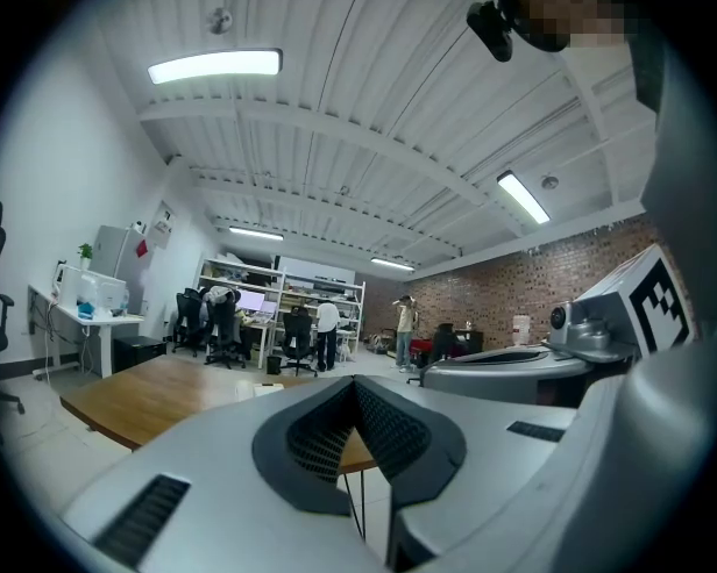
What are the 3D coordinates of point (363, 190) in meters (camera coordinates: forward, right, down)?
(2.308, 0.079, -1.381)

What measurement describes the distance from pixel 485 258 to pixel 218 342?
4608 millimetres

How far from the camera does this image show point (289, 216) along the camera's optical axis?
10.448ft

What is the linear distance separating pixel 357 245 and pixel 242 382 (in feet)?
13.301

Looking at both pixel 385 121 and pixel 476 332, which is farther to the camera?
pixel 476 332

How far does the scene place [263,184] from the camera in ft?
7.385

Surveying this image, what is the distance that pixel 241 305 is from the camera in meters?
2.874

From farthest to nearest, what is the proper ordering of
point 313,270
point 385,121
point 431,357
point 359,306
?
point 313,270, point 359,306, point 431,357, point 385,121

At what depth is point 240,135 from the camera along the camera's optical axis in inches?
48.13

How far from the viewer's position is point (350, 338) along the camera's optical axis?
3.900 metres

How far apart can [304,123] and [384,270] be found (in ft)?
13.142

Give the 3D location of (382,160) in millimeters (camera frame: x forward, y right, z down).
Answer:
(1771, 285, -1466)

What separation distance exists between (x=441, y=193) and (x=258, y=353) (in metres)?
3.953

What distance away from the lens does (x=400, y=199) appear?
2408mm

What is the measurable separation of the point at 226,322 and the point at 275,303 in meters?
1.076

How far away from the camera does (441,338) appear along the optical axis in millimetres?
2389

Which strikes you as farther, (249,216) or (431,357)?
(249,216)

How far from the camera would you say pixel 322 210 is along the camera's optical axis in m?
2.649

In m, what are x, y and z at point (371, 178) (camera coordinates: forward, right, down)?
(2.066, 0.181, -1.415)

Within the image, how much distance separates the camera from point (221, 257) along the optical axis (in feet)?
11.809

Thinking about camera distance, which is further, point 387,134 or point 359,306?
point 359,306

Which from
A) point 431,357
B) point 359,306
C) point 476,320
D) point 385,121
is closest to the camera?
point 385,121

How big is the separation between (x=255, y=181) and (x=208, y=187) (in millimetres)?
822
